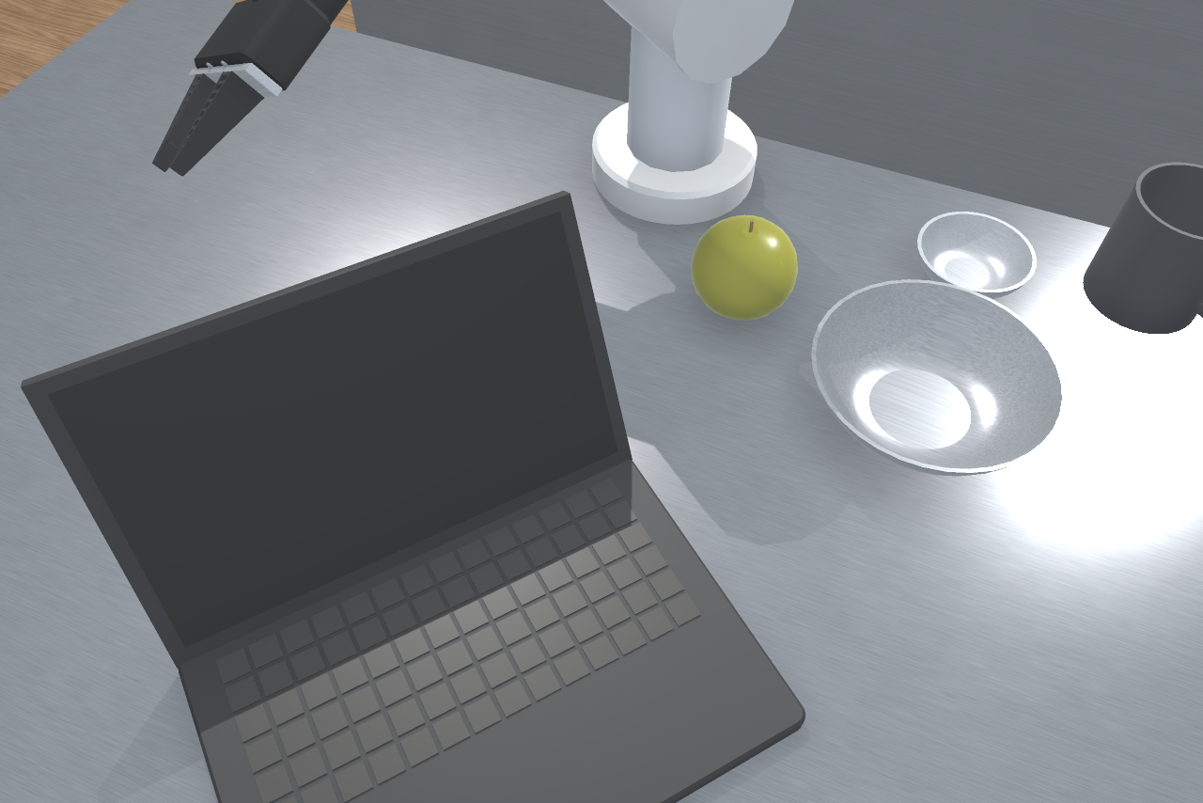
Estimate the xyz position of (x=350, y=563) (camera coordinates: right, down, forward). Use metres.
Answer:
(-0.152, 0.098, 0.592)

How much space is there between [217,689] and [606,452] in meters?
0.273

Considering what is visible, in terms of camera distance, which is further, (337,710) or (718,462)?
(718,462)

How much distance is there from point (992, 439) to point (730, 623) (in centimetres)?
23.7

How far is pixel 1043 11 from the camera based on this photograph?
1.044m

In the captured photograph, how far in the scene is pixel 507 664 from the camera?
568 mm

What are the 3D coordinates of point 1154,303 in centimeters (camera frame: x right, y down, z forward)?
(41.2, -7.3, 72.8)

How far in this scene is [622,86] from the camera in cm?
132.7

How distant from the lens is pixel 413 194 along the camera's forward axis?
2.755 ft

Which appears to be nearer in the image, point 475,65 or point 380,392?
point 380,392

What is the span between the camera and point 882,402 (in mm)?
701

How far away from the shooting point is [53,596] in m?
0.605

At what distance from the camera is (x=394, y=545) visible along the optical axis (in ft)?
1.973

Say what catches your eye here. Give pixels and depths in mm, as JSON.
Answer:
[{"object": "bowl", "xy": [938, 377], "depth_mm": 717}]

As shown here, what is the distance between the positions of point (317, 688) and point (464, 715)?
86 millimetres

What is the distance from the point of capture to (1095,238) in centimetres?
81.7

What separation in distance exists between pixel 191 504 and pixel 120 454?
0.152 ft
